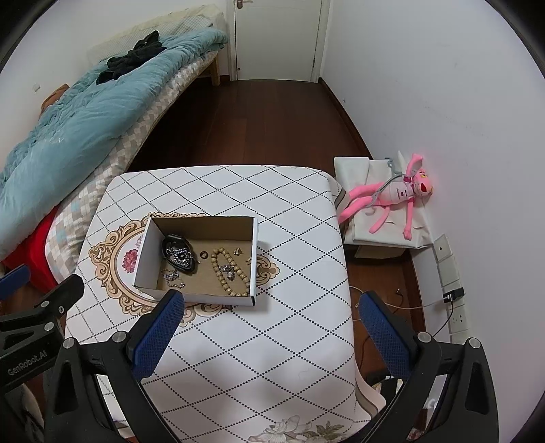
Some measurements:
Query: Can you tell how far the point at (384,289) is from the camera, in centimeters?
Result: It's about 77.0 centimeters away.
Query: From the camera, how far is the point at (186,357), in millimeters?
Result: About 265 millimeters from the camera.
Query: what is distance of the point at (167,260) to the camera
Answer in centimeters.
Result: Looks like 32.4 centimeters.
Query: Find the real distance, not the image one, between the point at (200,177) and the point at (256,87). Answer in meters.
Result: 1.776 meters or so.
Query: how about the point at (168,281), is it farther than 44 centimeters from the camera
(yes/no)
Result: No.
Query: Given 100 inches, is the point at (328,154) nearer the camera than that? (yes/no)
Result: Yes.
